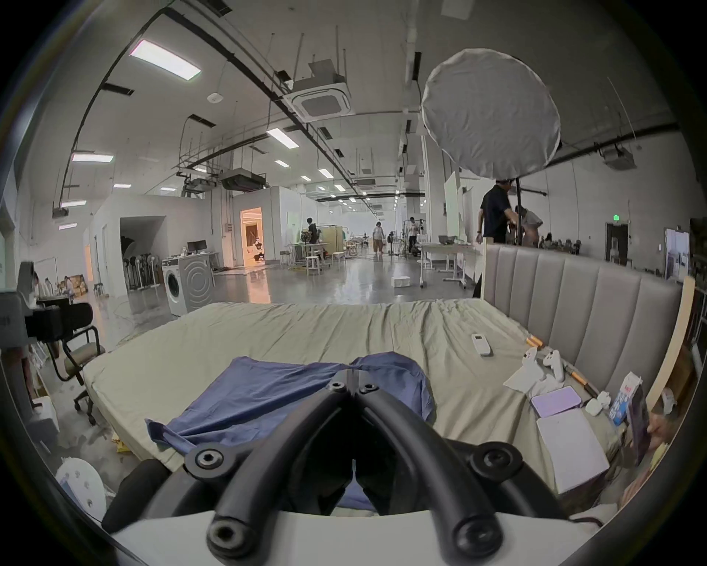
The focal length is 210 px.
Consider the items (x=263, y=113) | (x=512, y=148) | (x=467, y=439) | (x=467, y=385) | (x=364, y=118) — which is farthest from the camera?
(x=364, y=118)

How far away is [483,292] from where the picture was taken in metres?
1.135

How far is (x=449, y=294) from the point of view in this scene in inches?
114.25

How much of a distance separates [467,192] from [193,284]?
4.922 m

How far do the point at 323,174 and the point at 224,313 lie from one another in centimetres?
773.7

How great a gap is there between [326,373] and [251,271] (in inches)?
266.41

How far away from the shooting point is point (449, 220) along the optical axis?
4150mm

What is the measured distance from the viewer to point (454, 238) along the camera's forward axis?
140.75 inches

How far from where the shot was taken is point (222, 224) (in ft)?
22.468

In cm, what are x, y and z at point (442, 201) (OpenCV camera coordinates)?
(263.2, -241.7, 556.4)

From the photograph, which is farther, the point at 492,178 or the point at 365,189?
the point at 365,189

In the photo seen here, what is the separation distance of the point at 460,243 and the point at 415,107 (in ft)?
16.846

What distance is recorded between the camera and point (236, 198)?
7.189 m

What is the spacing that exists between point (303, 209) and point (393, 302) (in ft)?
21.553

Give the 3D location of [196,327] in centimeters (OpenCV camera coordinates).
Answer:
(-87.7, 24.4, 93.3)

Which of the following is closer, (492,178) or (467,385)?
(467,385)

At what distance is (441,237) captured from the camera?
3.723m

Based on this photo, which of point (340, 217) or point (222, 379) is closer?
point (222, 379)

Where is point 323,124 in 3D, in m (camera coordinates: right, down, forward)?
(-1.102, -5.688, 6.073)

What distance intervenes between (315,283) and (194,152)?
25.028ft

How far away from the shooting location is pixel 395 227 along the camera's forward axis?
7596 millimetres

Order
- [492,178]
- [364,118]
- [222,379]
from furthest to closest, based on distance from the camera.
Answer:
[364,118]
[492,178]
[222,379]

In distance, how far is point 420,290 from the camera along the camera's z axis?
328.3 centimetres
